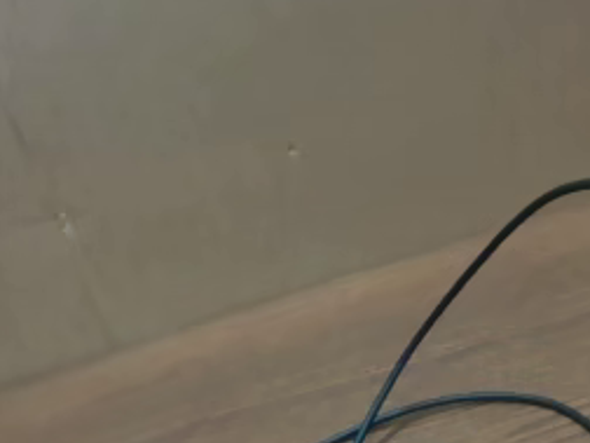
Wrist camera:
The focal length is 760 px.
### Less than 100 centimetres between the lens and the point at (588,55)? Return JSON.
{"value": true}

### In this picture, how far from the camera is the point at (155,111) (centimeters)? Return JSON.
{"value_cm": 60.6}

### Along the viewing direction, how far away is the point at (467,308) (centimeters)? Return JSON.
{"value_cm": 53.0}

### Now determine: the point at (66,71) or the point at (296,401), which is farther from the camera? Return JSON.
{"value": "point at (66,71)"}

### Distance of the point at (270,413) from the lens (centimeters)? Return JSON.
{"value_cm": 48.6}

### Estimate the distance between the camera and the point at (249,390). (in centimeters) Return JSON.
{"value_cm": 52.1}

